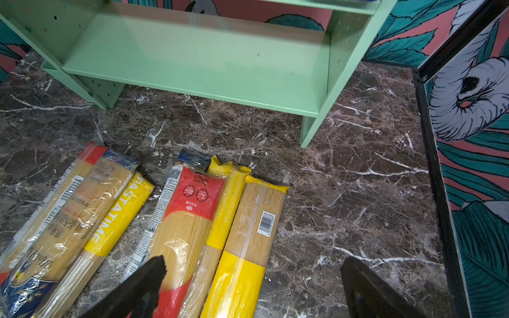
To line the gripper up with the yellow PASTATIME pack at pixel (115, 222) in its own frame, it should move 9.9 inches to the left and 5.9 inches down.
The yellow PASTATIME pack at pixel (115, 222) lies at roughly 13.0 inches from the camera.
